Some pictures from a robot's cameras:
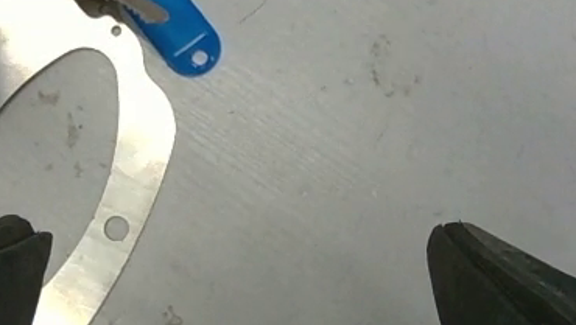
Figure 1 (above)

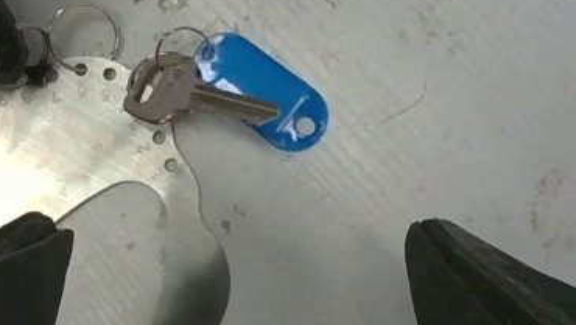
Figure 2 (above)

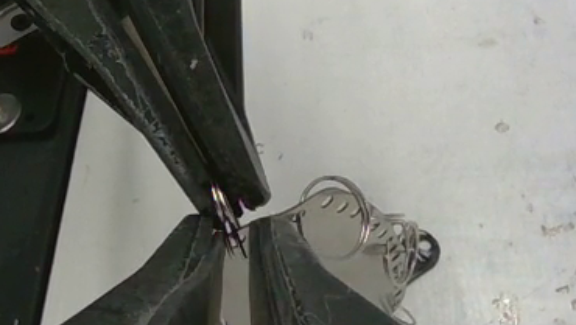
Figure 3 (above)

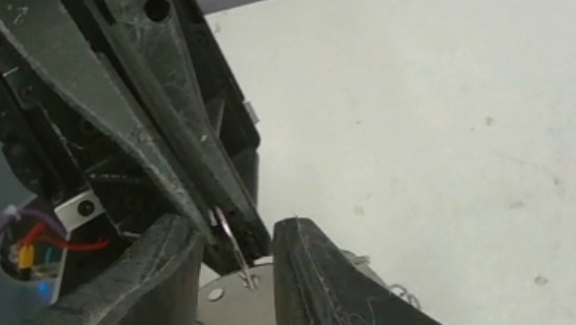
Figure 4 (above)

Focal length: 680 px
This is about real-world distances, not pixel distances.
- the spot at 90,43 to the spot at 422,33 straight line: 43.4 cm.
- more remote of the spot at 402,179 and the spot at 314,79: The spot at 314,79.
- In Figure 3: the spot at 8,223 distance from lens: 37.1 cm.
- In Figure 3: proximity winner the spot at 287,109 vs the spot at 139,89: The spot at 139,89.
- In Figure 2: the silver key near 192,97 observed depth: 21.4 cm.
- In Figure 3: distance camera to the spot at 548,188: 33.8 cm.
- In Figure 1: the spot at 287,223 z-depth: 25.3 cm.
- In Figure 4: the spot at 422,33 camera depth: 59.2 cm.
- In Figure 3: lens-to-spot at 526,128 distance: 35.7 cm.
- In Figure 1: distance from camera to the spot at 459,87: 26.3 cm.
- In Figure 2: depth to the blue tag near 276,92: 21.3 cm.
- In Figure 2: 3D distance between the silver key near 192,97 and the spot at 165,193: 3.2 cm.
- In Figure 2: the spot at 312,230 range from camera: 21.7 cm.
